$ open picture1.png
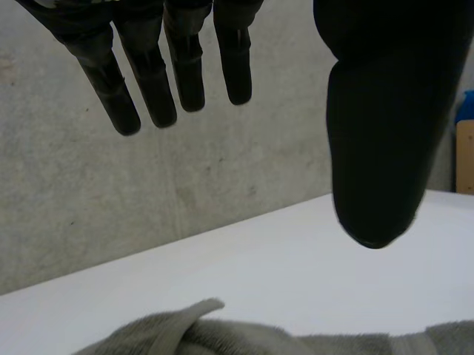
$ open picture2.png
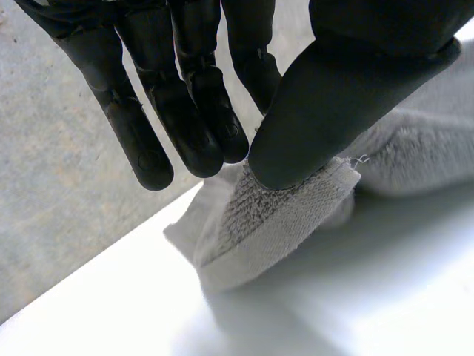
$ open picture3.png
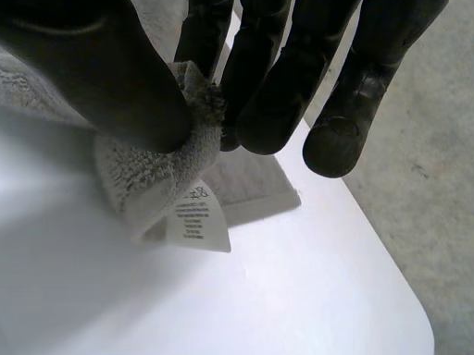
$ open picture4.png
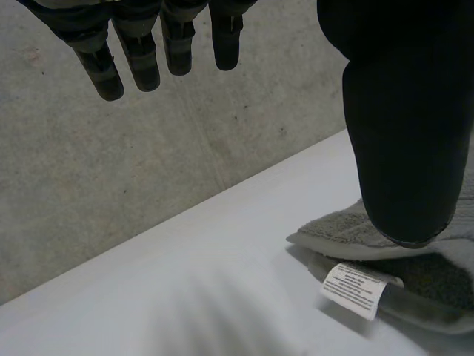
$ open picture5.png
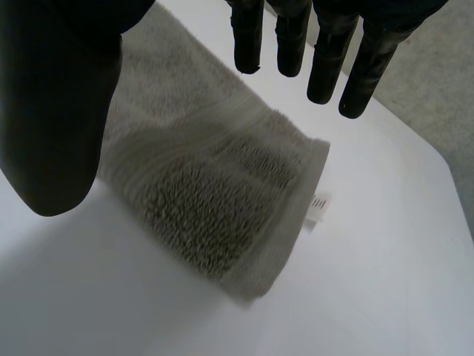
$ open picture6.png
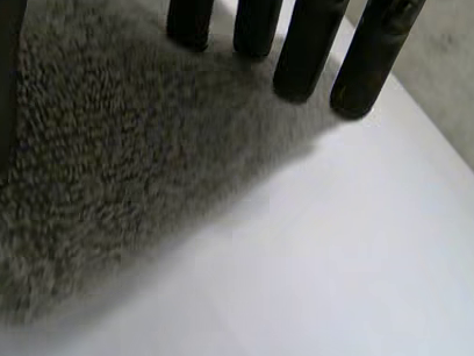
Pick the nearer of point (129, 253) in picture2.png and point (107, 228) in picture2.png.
Point (129, 253) in picture2.png
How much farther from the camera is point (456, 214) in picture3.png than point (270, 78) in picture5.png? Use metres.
0.189 metres
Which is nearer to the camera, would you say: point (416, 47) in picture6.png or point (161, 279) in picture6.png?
Point (161, 279) in picture6.png
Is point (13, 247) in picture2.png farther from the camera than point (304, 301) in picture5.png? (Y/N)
Y
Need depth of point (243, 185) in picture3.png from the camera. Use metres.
0.366 metres
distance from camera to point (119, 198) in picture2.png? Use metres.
0.559 metres
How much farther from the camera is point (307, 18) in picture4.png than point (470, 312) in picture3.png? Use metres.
0.205 metres
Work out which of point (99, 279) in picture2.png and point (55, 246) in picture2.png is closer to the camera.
Point (99, 279) in picture2.png
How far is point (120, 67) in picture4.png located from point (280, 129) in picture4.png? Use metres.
0.408 metres
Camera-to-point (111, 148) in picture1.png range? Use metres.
0.597 metres
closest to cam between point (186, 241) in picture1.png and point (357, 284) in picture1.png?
Point (357, 284) in picture1.png
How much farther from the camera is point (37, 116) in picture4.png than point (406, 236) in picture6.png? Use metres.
0.238 metres
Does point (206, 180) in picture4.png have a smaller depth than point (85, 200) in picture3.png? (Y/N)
N
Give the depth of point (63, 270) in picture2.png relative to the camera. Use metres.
0.524 metres
